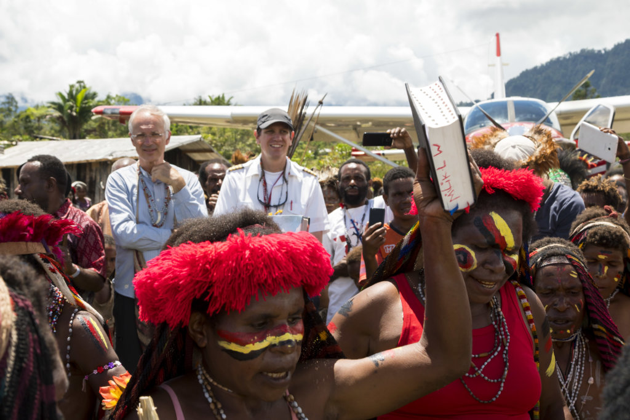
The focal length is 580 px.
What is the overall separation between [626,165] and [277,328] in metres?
4.02

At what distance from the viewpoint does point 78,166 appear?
56.5ft

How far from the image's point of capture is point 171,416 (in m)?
1.79

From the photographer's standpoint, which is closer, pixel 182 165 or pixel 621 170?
pixel 621 170

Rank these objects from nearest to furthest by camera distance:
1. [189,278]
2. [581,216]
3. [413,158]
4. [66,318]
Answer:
[189,278], [66,318], [413,158], [581,216]

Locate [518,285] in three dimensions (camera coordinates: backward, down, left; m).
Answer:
(-2.63, 0.34, -0.93)

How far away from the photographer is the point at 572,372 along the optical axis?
9.92 feet

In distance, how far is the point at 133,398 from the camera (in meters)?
1.80

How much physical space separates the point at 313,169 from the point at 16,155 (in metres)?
13.9

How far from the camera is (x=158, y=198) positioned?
14.7 feet

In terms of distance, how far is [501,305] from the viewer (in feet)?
8.25

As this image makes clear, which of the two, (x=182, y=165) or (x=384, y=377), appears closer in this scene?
(x=384, y=377)

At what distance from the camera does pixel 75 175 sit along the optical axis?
17.3 meters

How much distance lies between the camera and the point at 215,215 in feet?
7.38

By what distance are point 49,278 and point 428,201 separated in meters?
1.69

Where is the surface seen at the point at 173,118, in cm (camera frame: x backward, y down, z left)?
(-1855, -295, 456)

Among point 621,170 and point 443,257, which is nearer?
point 443,257

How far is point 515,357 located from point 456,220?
2.00 feet

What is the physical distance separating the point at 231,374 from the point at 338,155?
49.4 feet

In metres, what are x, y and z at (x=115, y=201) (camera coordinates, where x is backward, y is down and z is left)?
(-4.35, -0.06, 1.51)

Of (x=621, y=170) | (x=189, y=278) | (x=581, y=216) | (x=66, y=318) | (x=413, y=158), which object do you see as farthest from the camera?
(x=621, y=170)

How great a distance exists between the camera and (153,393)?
6.00 feet

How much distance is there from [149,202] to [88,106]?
3600cm
